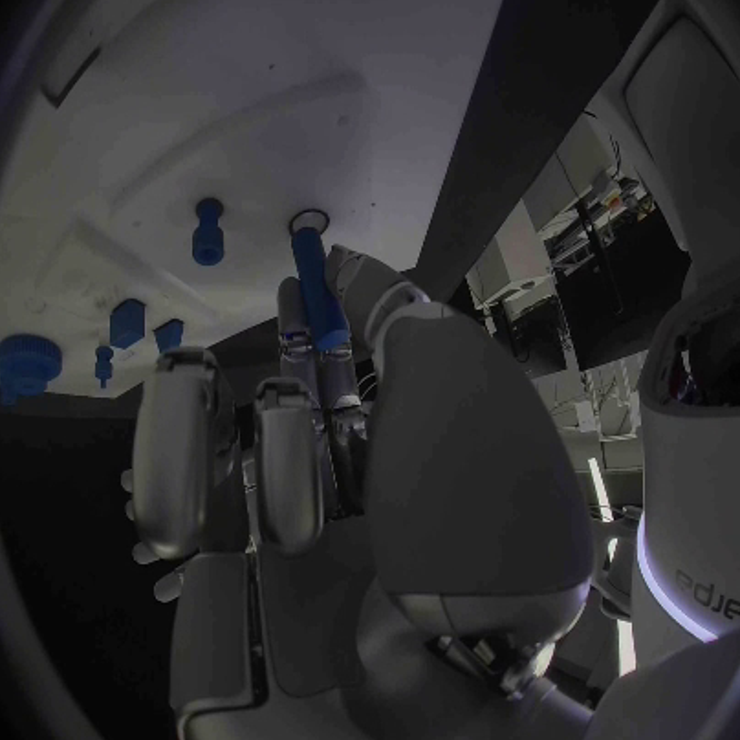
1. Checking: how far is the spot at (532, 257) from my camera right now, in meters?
Roughly 1.273 m
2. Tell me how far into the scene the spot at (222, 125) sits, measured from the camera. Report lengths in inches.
Roughly 2.3 in
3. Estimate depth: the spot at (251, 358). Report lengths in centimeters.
Roughly 30.4 cm
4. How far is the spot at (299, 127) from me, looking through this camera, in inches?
Roughly 2.8 in
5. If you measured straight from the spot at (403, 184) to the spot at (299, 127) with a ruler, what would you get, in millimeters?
Roughly 70 mm
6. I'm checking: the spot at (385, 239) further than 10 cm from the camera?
Yes
